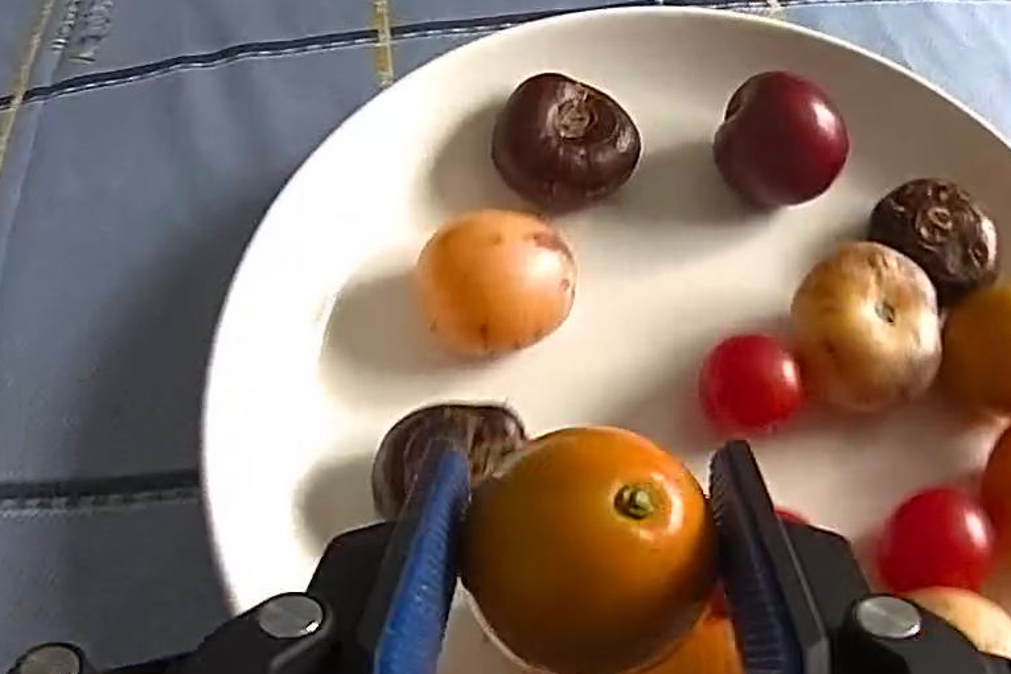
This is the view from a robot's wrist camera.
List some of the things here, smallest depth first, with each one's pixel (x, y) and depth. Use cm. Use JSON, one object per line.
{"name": "red cherry tomato", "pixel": [942, 535], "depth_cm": 16.8}
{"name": "brown chestnut", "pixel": [489, 435], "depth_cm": 17.9}
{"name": "red cherry tomato", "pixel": [751, 385], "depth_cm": 19.3}
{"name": "brown chestnut", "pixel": [935, 222], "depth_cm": 22.3}
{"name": "brown chestnut", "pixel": [561, 142], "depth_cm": 22.7}

